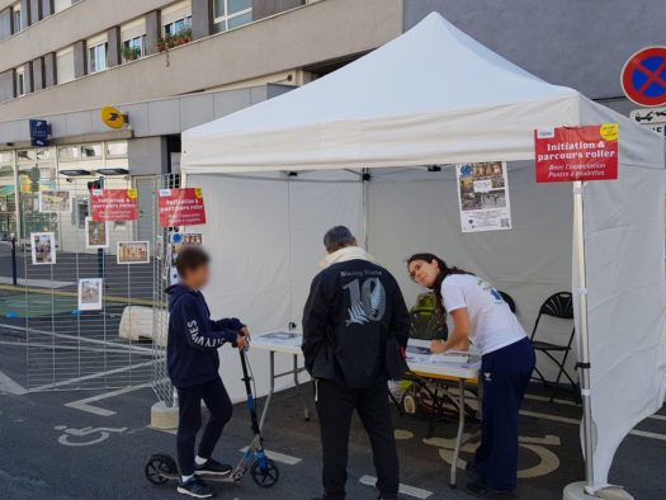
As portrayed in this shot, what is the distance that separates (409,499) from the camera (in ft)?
14.1

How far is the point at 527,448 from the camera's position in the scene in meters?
5.21

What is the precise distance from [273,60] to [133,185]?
1234cm

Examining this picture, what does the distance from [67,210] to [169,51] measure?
15.8 meters

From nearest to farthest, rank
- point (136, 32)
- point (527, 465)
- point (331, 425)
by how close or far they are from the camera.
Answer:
point (331, 425) → point (527, 465) → point (136, 32)

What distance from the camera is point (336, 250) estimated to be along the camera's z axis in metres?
4.01

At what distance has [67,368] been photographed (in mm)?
7865

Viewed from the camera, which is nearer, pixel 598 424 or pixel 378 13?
pixel 598 424

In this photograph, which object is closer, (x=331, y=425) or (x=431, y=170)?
(x=331, y=425)

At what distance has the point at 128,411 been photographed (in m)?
6.13

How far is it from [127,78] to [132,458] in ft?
65.6

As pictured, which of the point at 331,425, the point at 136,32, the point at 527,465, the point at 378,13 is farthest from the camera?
the point at 136,32

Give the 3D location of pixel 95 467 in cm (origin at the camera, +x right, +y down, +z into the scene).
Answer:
(-169, 155, 478)

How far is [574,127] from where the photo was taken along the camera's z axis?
3965 mm

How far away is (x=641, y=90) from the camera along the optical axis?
730 cm

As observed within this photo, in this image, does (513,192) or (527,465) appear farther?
(513,192)

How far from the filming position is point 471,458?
16.3 feet

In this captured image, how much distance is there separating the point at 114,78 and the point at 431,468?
70.8ft

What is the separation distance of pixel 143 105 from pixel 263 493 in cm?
1663

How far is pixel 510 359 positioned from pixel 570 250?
276cm

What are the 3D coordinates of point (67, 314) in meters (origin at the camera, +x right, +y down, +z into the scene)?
(-4.55, 1.10, 11.48)

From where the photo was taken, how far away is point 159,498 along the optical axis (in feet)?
14.1

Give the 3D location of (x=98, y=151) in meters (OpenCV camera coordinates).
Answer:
(-7.53, -3.16, 21.54)
